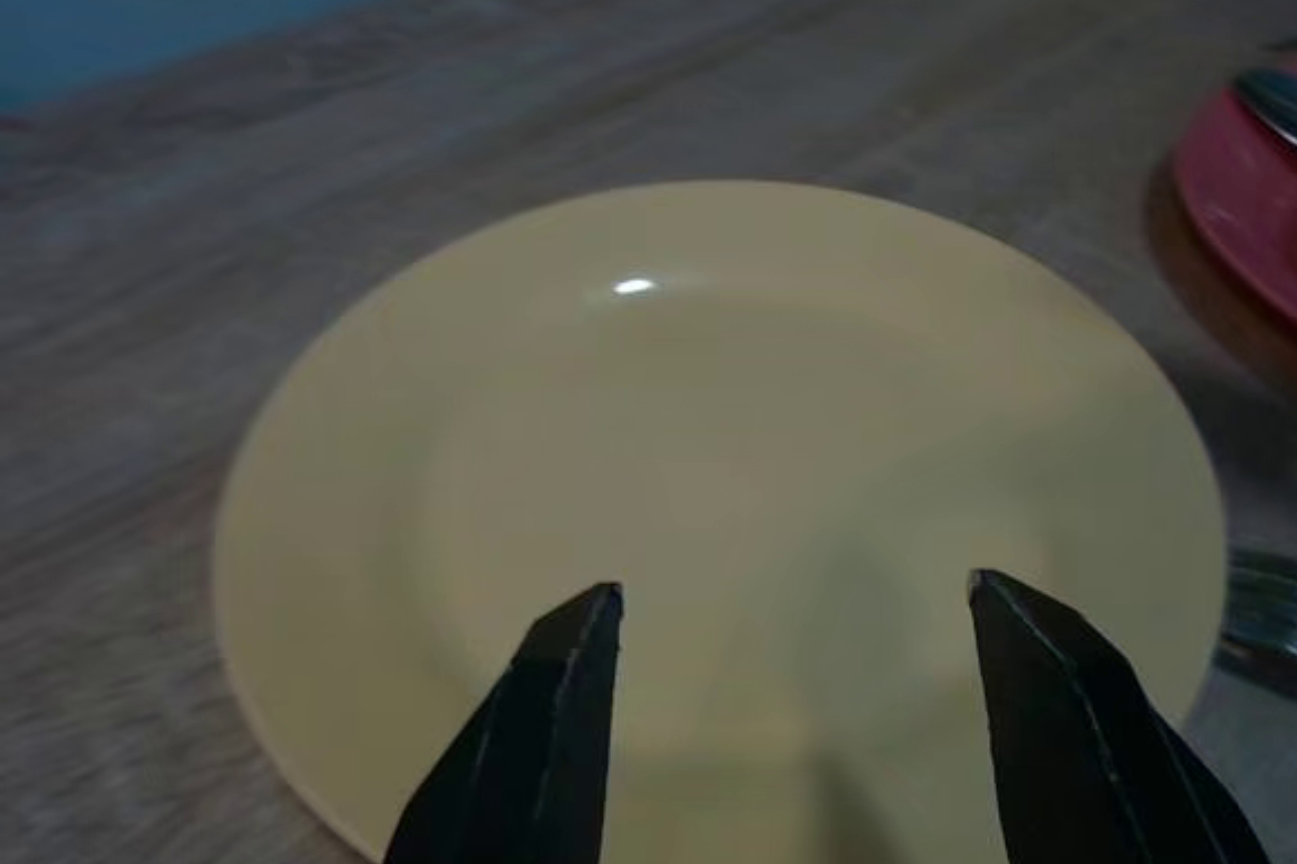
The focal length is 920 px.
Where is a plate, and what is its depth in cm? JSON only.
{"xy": [775, 407], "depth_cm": 22.5}
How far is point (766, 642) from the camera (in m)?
0.181
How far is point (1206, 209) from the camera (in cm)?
26.4
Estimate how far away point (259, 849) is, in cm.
16.2
